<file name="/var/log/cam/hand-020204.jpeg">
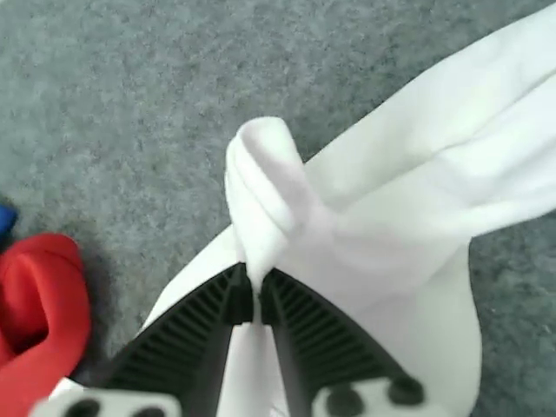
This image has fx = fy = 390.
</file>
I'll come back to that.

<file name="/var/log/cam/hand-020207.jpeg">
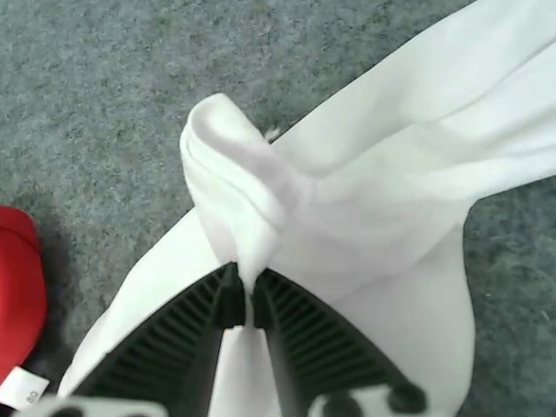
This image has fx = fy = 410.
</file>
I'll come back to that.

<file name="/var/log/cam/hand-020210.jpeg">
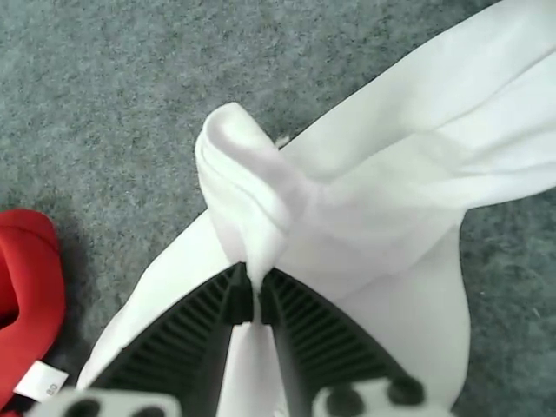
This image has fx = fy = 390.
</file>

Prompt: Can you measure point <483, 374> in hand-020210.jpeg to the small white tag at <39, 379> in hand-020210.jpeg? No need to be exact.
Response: 7 inches.

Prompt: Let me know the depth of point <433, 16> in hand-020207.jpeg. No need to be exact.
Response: 8 inches.

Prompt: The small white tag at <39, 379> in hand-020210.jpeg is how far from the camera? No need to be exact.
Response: 7 inches.

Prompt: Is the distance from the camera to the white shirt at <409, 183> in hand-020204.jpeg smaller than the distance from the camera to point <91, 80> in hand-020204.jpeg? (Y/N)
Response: Y.

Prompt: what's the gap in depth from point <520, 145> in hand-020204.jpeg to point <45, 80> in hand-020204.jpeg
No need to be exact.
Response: 4 inches.

